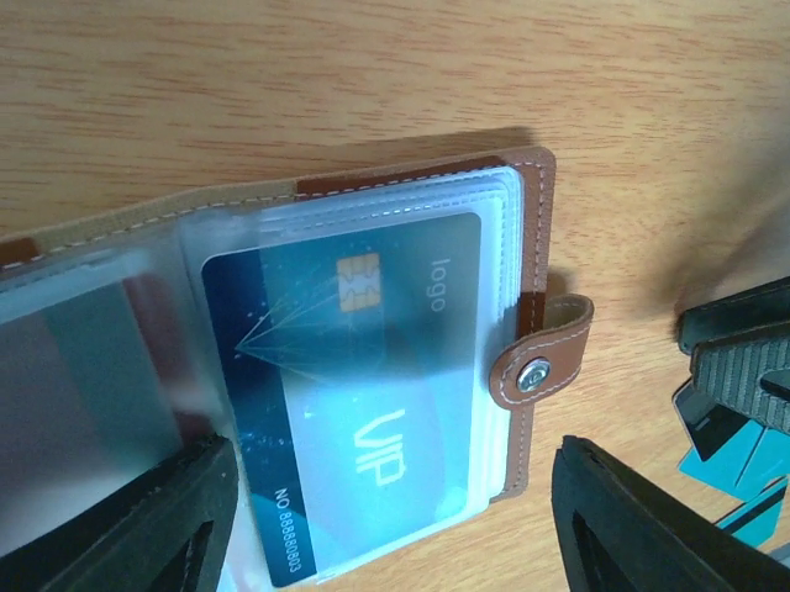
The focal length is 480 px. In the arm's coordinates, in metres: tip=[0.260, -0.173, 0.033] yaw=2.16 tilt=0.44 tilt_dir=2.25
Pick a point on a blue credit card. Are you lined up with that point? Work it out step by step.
Blue credit card: pixel (343, 332)
Where the gripper would land: (370, 425)
Offset right in the picture ≈ -0.005 m
Offset up in the picture ≈ 0.025 m
Picture right, in the arm's axes = (cos(yaw), sin(yaw)) = (cos(2.16), sin(2.16)) = (-0.556, 0.831)
Picture up, in the arm's axes = (-sin(yaw), cos(yaw)) = (-0.831, -0.556)
Move = offset right * picture right + offset up * picture up = -0.005 * (-0.556, 0.831) + 0.025 * (-0.831, -0.556) = (-0.018, -0.018) m
Target = tip + move = (0.260, -0.173) + (-0.018, -0.018) = (0.242, -0.191) m
Length of the move = sqrt((-0.018)^2 + (-0.018)^2) = 0.025 m
Lined up (within 0.02 m)? 0.025 >= 0.02, so no
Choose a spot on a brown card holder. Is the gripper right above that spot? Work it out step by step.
Brown card holder: pixel (541, 363)
Where the gripper would land: (370, 425)
Offset right in the picture ≈ 0.041 m
Offset up in the picture ≈ 0.009 m
Picture right, in the arm's axes = (cos(yaw), sin(yaw)) = (cos(2.16), sin(2.16)) = (-0.556, 0.831)
Picture up, in the arm's axes = (-sin(yaw), cos(yaw)) = (-0.831, -0.556)
Move = offset right * picture right + offset up * picture up = 0.041 * (-0.556, 0.831) + 0.009 * (-0.831, -0.556) = (-0.030, 0.029) m
Target = tip + move = (0.260, -0.173) + (-0.030, 0.029) = (0.230, -0.144) m
Length of the move = sqrt((-0.030)^2 + 0.029^2) = 0.042 m
Lined up (within 0.02 m)? 0.042 >= 0.02, so no
